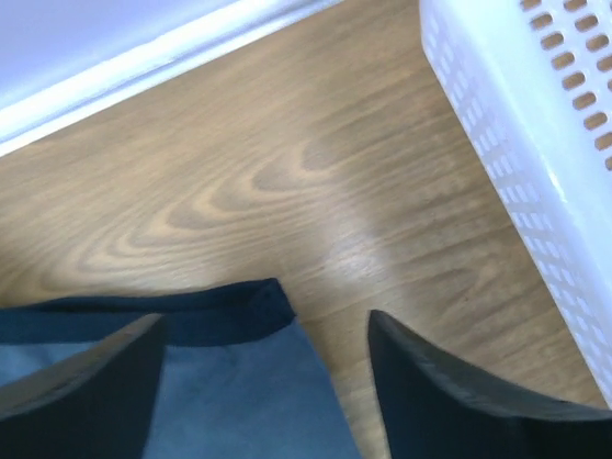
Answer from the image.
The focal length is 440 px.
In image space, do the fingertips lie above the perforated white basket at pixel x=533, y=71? no
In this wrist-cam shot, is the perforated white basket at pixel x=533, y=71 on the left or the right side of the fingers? right
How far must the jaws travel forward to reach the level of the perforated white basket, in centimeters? 1.5 cm
